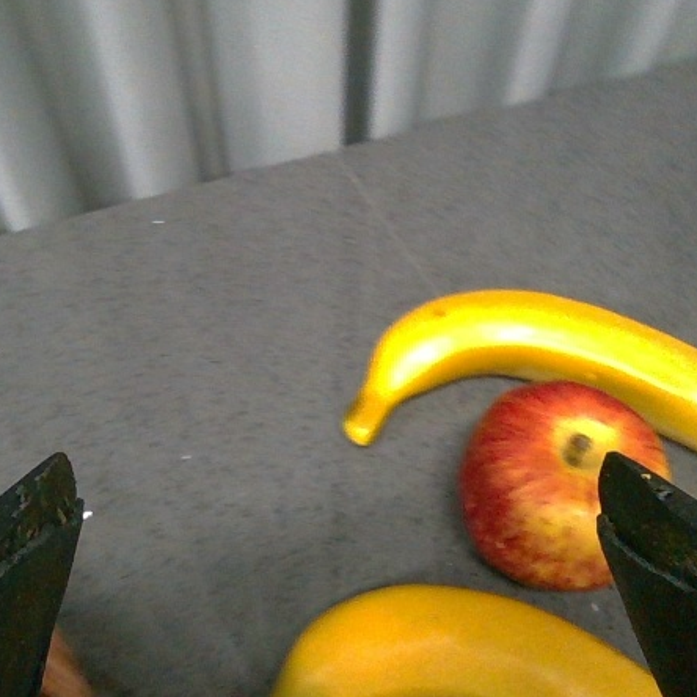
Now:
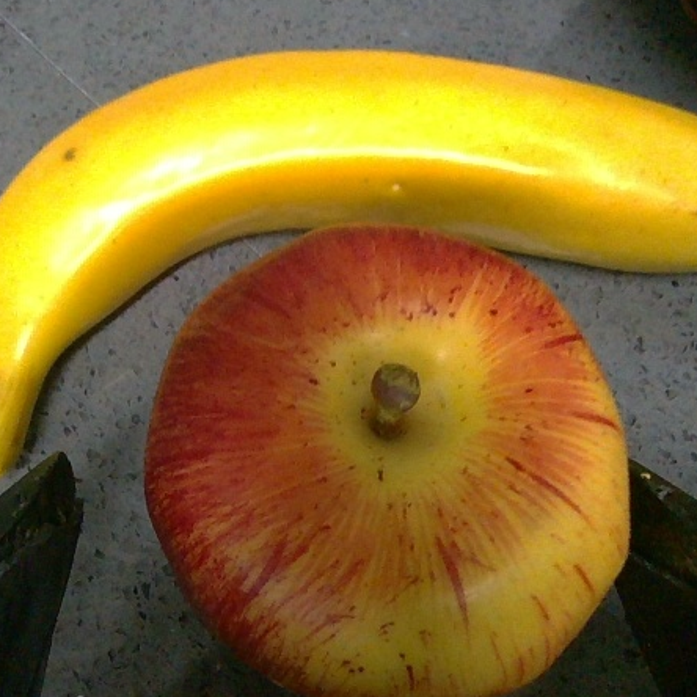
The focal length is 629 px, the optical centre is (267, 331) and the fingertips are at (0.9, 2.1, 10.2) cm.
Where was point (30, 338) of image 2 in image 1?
[396, 388]
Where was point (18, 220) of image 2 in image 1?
[407, 335]
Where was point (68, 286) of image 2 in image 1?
[425, 370]
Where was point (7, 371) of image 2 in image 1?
[381, 399]
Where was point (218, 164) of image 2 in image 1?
[512, 339]
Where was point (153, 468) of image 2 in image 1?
[480, 441]
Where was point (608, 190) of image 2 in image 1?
out of view
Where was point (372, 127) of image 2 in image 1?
[589, 343]
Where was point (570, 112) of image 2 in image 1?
[696, 366]
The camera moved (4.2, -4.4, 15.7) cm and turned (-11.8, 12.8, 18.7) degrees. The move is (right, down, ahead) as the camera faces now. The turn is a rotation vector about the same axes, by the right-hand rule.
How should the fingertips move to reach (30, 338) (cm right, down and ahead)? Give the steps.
Same point in image 1: (396, 388)
Lens distortion: small
Corrected for the turn = (396, 388) rotated by (11.8, -12.8, -18.7) degrees = (246, 239)
Shift in x = 246 - 30 = 216 px
Pixels from centre = 246 - 267 = -21 px
Depth = (focal length · move right - pixels from centre · move ahead) / shift = (629 · 4.2 - (-21) · 15.7) / 216 = (2641.8 - (-329.7)) / 216 = 2971.5 / 216 = 13.8 cm
Right of the camera = (x - centre x) · depth / focal length = (30 - 267) · 13.8 / 629 = -5.2 cm
Down from the camera = (y - centre y) · depth / focal length = (338 - 331) · 13.8 / 629 = 0.2 cm
Offset = (right, down, depth) - fingertips = (-5.2, 0.2, 13.8) - (0.9, 2.1, 10.2) = (-6.1, -1.9, 3.6) cm
Between the fingers? no
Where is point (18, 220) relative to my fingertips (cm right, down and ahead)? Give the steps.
Same point in image 1: (407, 335)
Lens distortion: small
Corrected for the turn = (407, 335) rotated by (11.8, -12.8, -18.7) degrees = (241, 184)
Shift in x = 241 - 18 = 223 px
Pixels from centre = 241 - 267 = -26 px
Depth = (focal length · move right - pixels from centre · move ahead) / shift = (629 · 4.2 - (-26) · 15.7) / 223 = (2641.8 - (-408.2)) / 223 = 3050 / 223 = 13.7 cm
Right of the camera = (x - centre x) · depth / focal length = (18 - 267) · 13.7 / 629 = -5.4 cm
Down from the camera = (y - centre y) · depth / focal length = (220 - 331) · 13.7 / 629 = -2.4 cm
Offset = (right, down, depth) - fingertips = (-5.4, -2.4, 13.7) - (0.9, 2.1, 10.2) = (-6.3, -4.5, 3.5) cm
Between the fingers? no
